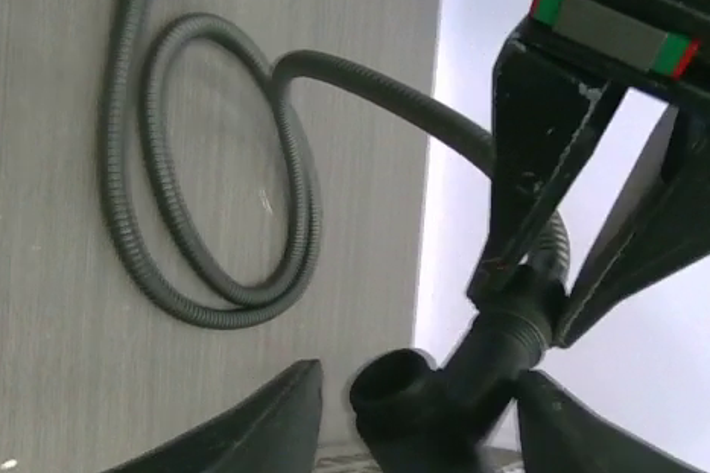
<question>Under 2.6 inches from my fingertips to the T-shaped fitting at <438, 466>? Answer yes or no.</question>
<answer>Yes</answer>
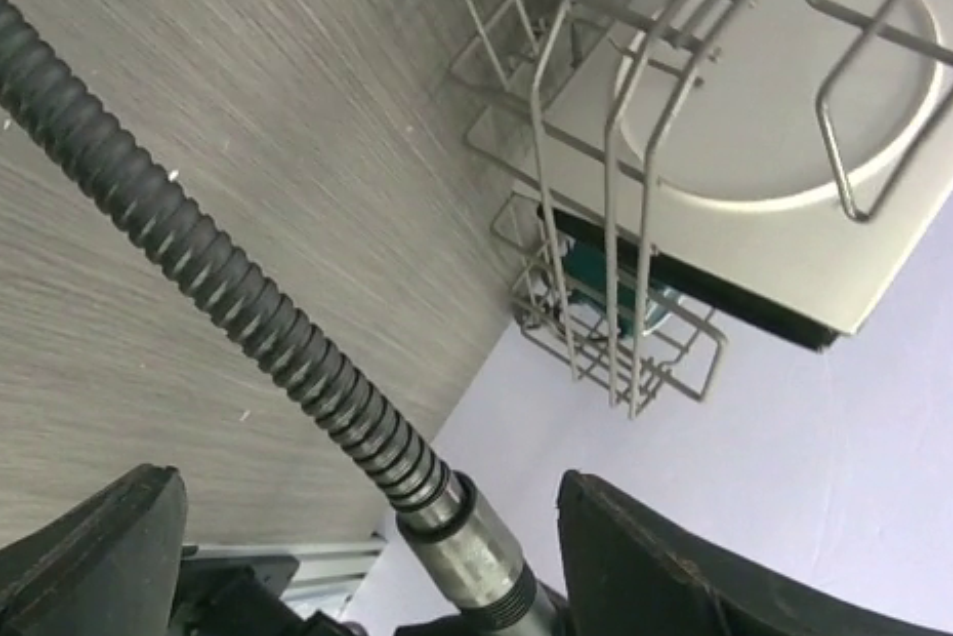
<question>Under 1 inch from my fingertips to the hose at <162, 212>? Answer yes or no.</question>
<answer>No</answer>
